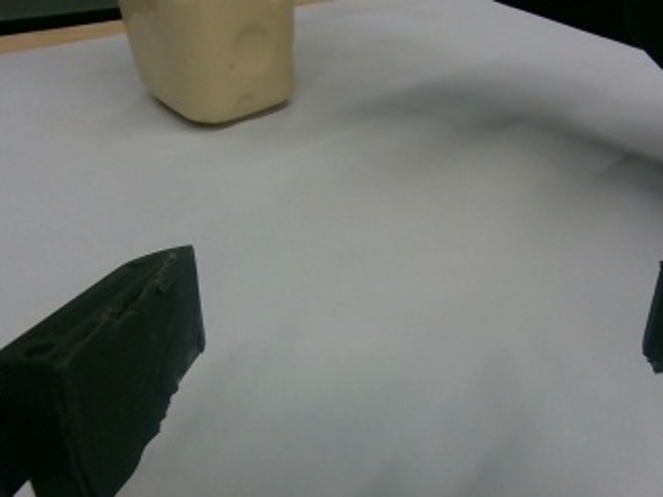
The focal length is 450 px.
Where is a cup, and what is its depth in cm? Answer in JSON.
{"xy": [216, 50], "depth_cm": 25.3}
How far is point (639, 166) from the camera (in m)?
0.31
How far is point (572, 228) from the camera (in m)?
0.25
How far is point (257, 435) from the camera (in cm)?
14.9
